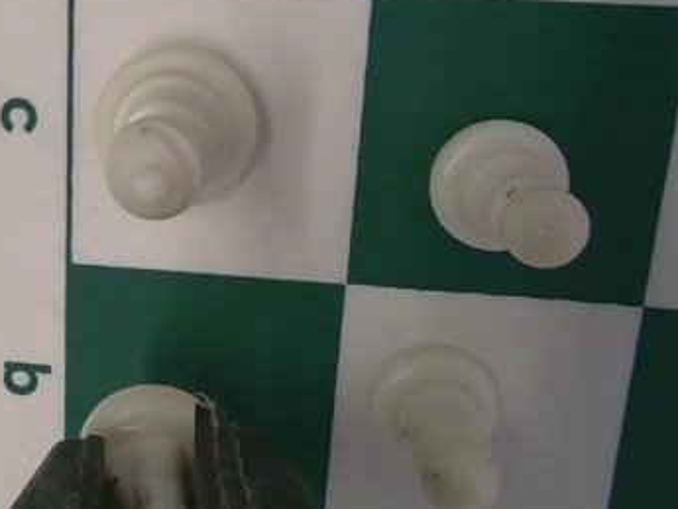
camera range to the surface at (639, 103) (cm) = 11.0
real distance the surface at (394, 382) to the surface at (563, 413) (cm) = 2.4
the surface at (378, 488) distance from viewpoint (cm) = 12.3
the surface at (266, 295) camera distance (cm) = 11.3
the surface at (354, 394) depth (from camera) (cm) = 11.9
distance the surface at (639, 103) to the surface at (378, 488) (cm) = 6.0
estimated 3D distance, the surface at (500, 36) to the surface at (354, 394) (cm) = 5.0
